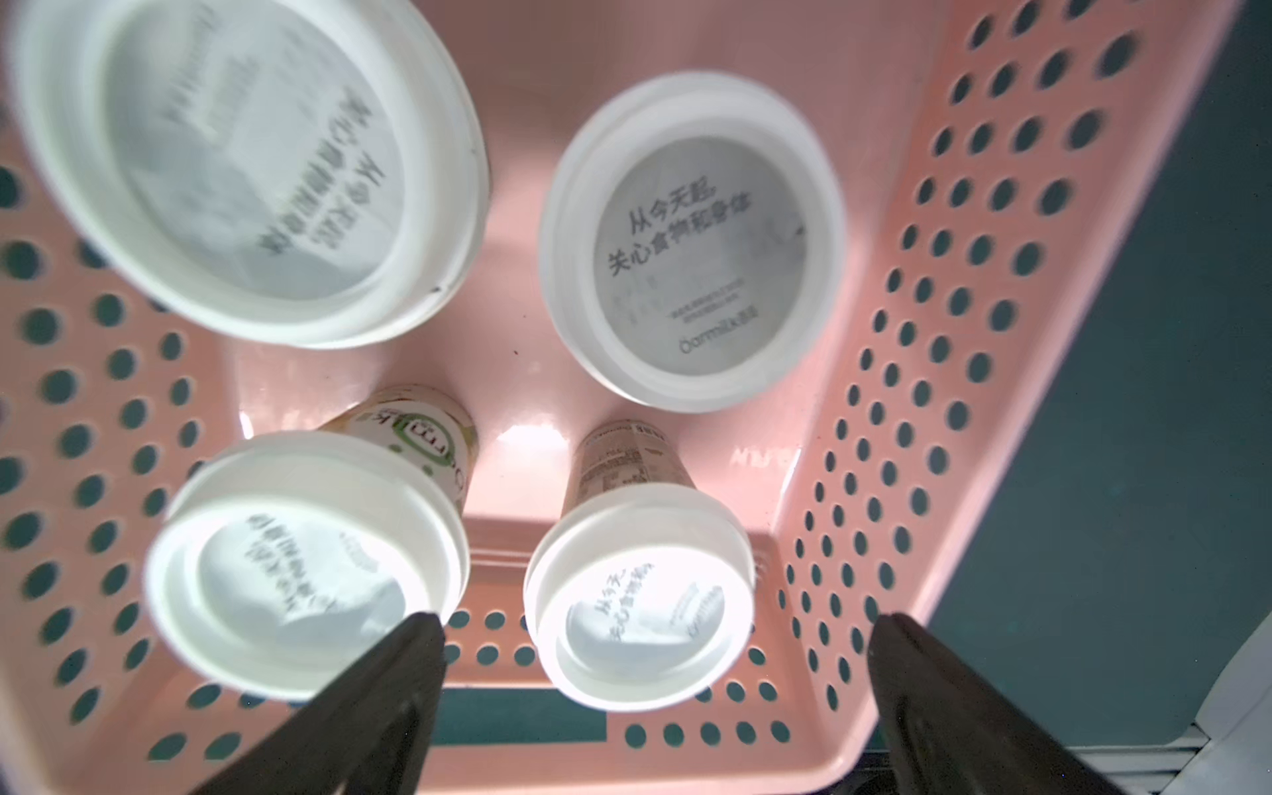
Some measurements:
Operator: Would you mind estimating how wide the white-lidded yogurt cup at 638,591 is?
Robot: Roughly 6.6 centimetres.
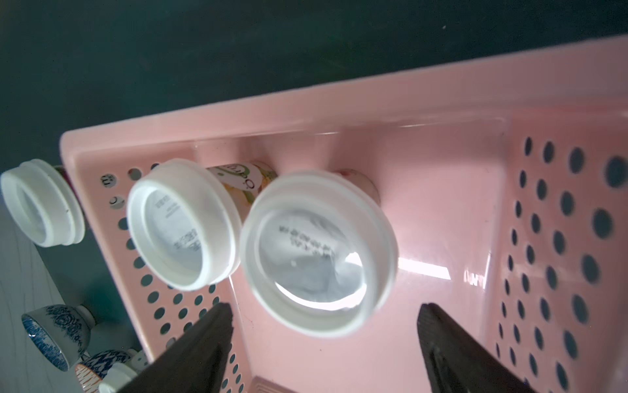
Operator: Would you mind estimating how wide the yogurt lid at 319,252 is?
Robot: Roughly 6.3 centimetres.
